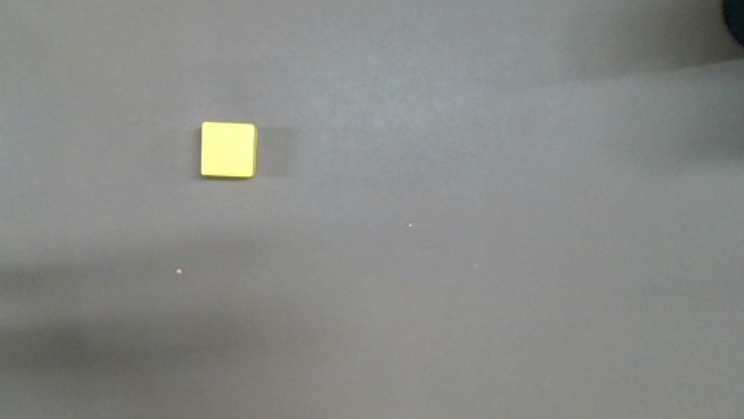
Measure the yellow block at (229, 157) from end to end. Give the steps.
Physical size ≈ 5.0 cm
Edge pixels: (229, 122), (229, 177)
Size in the image = 177 − 122 = 55 px
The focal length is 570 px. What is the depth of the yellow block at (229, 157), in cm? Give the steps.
Distance from the camera = focal length × physical size ÷ size in the image = 570 × 5.0 ÷ 55 = 51.8 cm
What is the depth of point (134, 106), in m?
0.580
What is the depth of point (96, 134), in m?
0.584
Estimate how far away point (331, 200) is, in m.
0.590
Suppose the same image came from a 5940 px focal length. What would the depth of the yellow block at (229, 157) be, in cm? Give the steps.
Distance from the camera = focal length × physical size ÷ size in the image = 5940 × 5.0 ÷ 55 = 540.0 cm
